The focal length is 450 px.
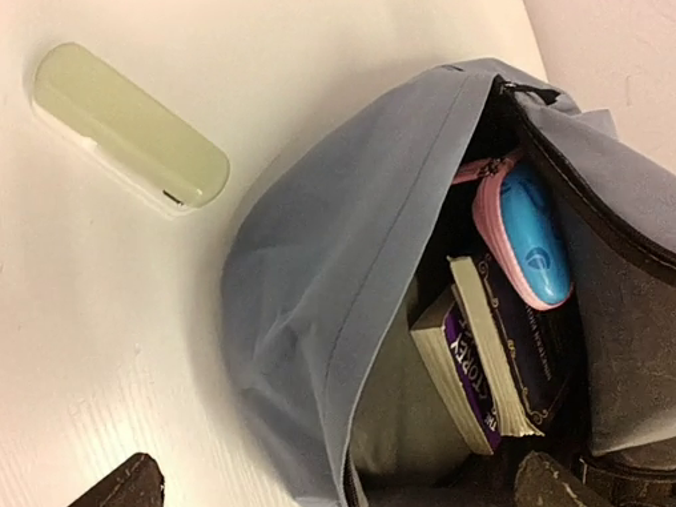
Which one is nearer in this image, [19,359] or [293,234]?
[19,359]

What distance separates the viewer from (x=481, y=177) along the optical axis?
26.7 centimetres

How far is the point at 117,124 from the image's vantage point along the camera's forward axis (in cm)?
17.4

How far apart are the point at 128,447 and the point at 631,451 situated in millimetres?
311

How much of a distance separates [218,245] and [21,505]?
172 mm

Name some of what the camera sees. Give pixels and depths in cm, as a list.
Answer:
- pink-and-blue case [526,236]: 25.7 cm

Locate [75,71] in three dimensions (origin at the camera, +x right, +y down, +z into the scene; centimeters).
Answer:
(-11.4, -7.9, 16.3)

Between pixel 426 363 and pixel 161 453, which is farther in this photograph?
pixel 426 363

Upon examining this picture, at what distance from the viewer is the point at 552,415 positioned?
29.7 centimetres

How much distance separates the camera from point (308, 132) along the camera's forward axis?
0.946 feet

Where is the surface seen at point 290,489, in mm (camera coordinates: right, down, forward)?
(-28, 139, 243)

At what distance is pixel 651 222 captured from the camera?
18.5 centimetres

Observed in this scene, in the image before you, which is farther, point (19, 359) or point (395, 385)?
point (395, 385)

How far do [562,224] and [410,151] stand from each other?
122 millimetres

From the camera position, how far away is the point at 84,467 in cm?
17.9

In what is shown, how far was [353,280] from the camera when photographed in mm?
185

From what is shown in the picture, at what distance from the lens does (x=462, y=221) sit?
0.290 m

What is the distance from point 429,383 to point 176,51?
27.5cm
